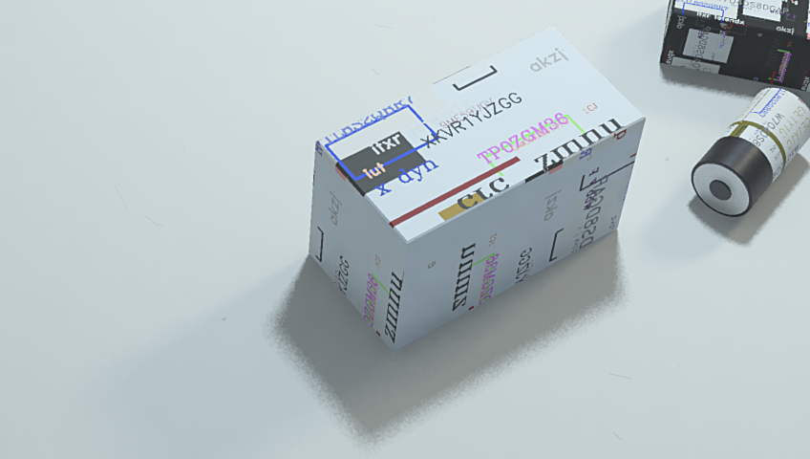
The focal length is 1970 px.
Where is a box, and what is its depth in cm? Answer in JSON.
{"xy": [471, 185], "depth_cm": 83.1}
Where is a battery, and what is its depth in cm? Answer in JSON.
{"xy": [752, 152], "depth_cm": 91.8}
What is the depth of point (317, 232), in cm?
88.3
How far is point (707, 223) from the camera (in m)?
0.932
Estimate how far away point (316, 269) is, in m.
0.897
